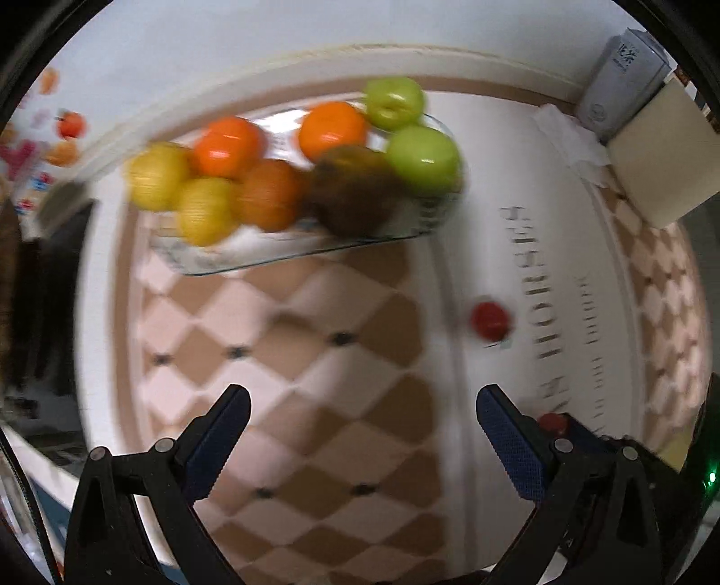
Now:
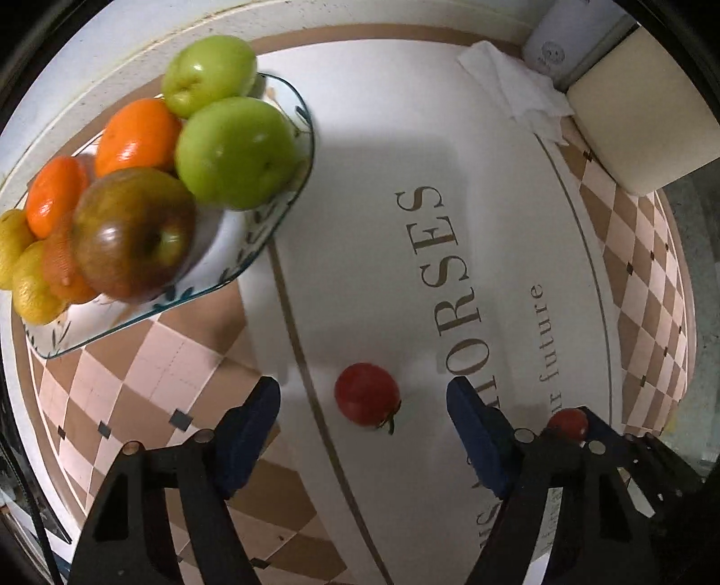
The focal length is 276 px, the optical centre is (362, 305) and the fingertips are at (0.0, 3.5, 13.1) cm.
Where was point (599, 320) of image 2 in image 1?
[624, 312]
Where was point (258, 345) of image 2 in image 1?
[418, 286]
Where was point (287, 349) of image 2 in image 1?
[436, 291]
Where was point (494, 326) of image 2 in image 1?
[557, 298]
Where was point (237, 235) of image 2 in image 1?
[412, 211]
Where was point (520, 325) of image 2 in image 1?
[573, 301]
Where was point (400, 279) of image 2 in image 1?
[504, 259]
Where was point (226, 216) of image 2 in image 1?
[402, 198]
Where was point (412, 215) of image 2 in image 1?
[510, 223]
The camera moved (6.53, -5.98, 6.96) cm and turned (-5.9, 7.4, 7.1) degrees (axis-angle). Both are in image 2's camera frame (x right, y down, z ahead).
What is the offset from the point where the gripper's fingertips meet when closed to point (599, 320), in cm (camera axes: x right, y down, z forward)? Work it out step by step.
In image 1: (624, 312)
Lens distortion: too large to triangulate
Estimated depth ≈ 16.1 cm
Right of the camera ≈ 19.1 cm
Down from the camera ≈ 1.2 cm
From the fingertips = (right, down, depth) - fingertips = (19.1, 1.2, 16.1) - (0.0, 3.5, 13.1) = (19.1, -2.3, 3.0) cm
Between the fingers? no
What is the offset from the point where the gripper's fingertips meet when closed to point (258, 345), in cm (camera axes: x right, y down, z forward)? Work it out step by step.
In image 1: (418, 286)
Lens distortion: small
Corrected for the turn = (418, 286) rotated by (5.9, -7.4, -7.1) degrees = (378, 253)
Parallax in x = 378 - 258 = 120 px
Pixels from centre = 378 - 362 = 16 px
Depth = (focal length × move right - pixels from centre × move ahead) / parallax = (276 × 6.53 - 16 × 6.96) / 120 = (1802.28 - 111.36) / 120 = 1690.92 / 120 = 14.1 cm
Right of the camera ≈ -5.7 cm
Down from the camera ≈ 2.2 cm
From the fingertips = (right, down, depth) - fingertips = (-5.7, 2.2, 14.1) - (0.0, 3.5, 13.1) = (-5.7, -1.3, 1.0) cm
Between the fingers? no
